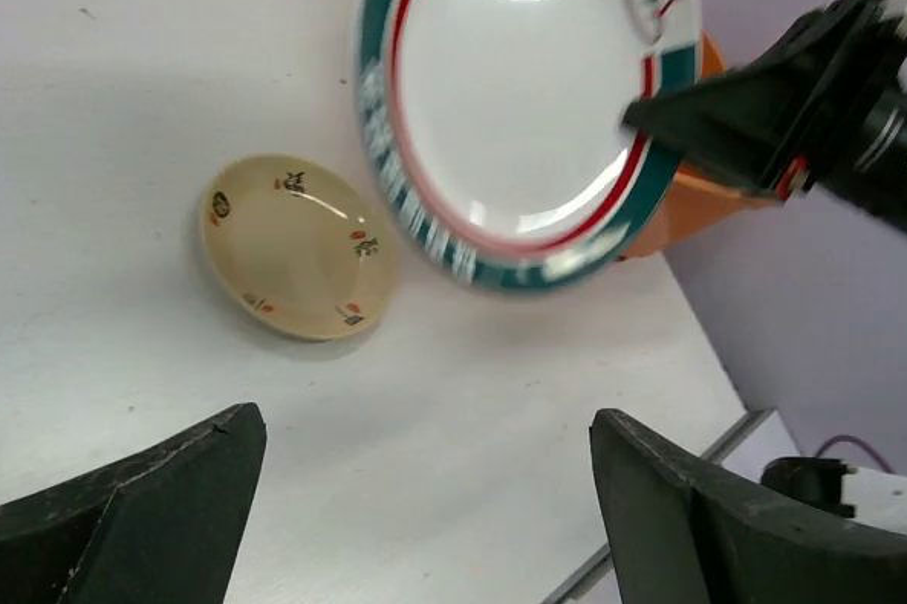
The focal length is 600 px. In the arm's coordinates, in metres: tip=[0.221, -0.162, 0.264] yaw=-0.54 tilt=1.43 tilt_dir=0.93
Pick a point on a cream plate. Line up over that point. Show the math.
Cream plate: pixel (299, 248)
Spot straight below the gripper: (167, 564)
Gap right in the picture ≈ 0.041 m
Gap up in the picture ≈ 0.230 m
Picture right, in the arm's axes = (cos(yaw), sin(yaw)) = (cos(-0.54), sin(-0.54)) = (0.858, -0.514)
Picture up, in the arm's axes = (-sin(yaw), cos(yaw)) = (0.514, 0.858)
Move = gap right · picture right + gap up · picture up = 0.041 · (0.858, -0.514) + 0.230 · (0.514, 0.858) = (0.153, 0.176) m
New position = tip + move = (0.221, -0.162) + (0.153, 0.176) = (0.374, 0.014) m
Length of the move = √(0.153² + 0.176²) = 0.233 m
Already lined up (within 0.02 m)? 0.233 ≥ 0.02, so no
